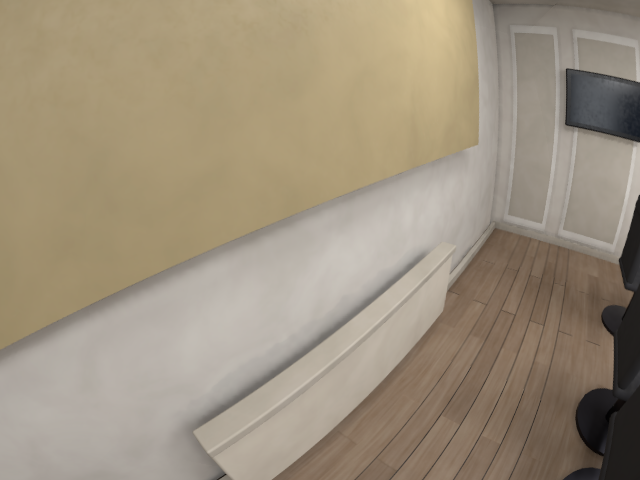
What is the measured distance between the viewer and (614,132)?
1.972 meters

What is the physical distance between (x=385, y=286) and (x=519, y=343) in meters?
1.204

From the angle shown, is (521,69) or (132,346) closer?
(132,346)

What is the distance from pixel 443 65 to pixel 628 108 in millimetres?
2623

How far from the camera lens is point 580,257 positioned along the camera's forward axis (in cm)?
267.7

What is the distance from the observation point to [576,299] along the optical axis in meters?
2.076

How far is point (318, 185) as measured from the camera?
3.225 ft

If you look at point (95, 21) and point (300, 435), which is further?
point (300, 435)

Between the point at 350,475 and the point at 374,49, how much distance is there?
6.442 feet

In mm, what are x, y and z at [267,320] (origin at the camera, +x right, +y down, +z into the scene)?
(-212, 325, 1164)

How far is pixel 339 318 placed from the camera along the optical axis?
5.033 ft

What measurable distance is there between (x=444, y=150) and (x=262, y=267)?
51.33 inches

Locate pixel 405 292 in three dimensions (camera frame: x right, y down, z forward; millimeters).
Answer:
(454, 279, 1527)

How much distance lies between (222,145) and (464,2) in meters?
2.164

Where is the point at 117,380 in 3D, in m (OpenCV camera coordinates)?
(-0.657, 0.456, 0.739)

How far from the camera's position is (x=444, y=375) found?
171.1cm

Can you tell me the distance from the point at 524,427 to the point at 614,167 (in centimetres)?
306.1

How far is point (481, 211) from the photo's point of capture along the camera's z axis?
10.464 ft

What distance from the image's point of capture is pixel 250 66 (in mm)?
685

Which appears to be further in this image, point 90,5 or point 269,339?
point 269,339

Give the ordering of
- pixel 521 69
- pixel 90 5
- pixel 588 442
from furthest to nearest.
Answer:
pixel 521 69 → pixel 588 442 → pixel 90 5

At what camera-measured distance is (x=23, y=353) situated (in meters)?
0.497

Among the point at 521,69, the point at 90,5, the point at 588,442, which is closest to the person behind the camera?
the point at 90,5
